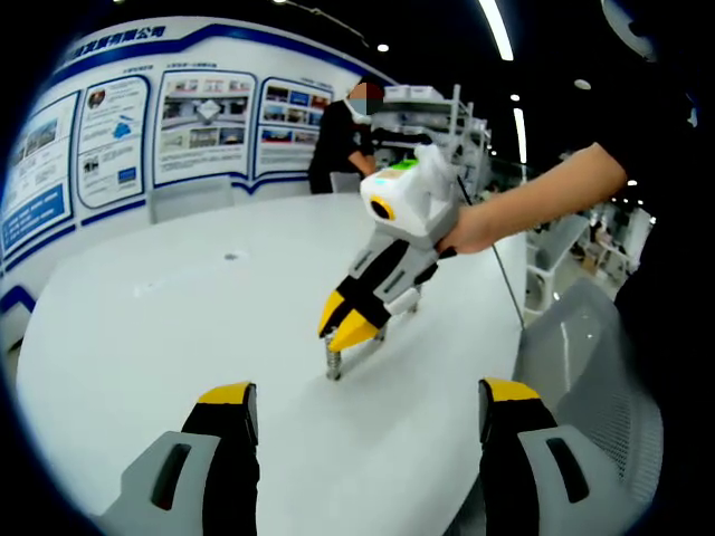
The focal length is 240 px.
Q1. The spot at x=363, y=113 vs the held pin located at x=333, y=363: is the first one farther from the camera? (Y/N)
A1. Y

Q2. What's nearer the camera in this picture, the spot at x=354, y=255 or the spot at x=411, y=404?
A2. spot at x=411, y=404

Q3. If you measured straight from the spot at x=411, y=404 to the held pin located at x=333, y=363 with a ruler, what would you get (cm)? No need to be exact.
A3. 10

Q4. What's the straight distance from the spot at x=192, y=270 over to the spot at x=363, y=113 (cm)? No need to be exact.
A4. 139

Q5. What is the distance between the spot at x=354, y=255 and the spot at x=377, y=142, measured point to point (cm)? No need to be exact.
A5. 233

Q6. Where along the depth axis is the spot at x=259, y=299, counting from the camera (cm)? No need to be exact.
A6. 37

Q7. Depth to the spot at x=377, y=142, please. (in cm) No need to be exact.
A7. 240

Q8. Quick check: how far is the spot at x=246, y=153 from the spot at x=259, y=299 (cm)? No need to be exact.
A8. 213

